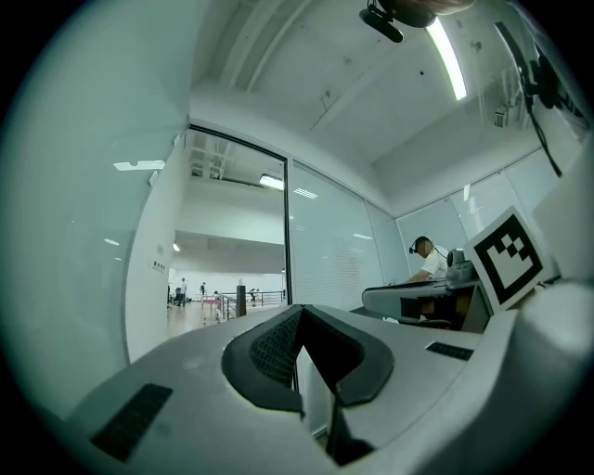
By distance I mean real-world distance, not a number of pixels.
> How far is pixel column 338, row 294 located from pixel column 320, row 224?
about 588 mm
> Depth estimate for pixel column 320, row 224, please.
about 1163 mm
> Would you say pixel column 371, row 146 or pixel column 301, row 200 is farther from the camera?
pixel column 371, row 146
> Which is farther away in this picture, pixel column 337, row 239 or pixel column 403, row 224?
pixel column 403, row 224
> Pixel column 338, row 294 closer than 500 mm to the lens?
no
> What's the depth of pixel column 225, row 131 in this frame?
about 904 mm
